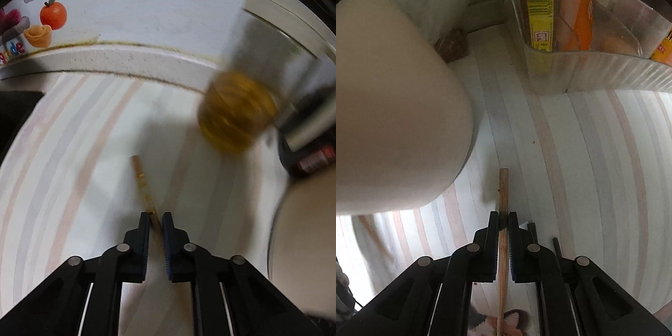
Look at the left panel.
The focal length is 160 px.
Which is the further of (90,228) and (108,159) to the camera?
(108,159)

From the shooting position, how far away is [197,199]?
12.3 cm

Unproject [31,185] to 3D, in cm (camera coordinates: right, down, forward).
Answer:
(-13.0, 1.5, 11.0)

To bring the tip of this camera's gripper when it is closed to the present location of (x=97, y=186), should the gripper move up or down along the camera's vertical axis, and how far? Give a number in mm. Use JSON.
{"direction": "up", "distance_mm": 26}

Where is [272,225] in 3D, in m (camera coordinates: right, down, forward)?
(0.103, 0.053, 0.121)

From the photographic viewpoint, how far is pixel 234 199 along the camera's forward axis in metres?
0.126

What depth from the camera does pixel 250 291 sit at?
4.5 cm

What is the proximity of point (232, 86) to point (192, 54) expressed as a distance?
0.214 feet

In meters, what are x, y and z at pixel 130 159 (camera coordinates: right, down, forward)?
(-0.031, -0.007, 0.128)

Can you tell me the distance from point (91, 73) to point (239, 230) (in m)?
0.246

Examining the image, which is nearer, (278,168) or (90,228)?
(90,228)

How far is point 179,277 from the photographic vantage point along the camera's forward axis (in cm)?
6.3

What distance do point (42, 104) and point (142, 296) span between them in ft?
0.783

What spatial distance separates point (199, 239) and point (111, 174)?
88 mm

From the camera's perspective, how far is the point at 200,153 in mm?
137

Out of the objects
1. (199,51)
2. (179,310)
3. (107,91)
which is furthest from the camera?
(107,91)

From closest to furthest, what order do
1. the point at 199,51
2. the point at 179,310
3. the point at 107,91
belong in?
1. the point at 179,310
2. the point at 199,51
3. the point at 107,91

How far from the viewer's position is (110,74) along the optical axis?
0.164 meters

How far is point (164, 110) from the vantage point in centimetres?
14.9

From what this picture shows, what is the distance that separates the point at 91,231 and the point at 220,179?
115 mm

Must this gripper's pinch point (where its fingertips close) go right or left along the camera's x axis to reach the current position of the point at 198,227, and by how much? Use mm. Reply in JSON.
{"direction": "right", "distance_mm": 36}

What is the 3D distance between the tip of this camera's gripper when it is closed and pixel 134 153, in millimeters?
56

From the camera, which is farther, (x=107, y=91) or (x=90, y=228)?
(x=107, y=91)

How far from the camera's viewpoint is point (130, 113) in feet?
0.473

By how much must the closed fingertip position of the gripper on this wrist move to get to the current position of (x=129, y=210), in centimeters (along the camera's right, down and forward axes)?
(-1.7, -0.9, -1.4)

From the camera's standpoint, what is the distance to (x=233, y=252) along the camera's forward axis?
110mm
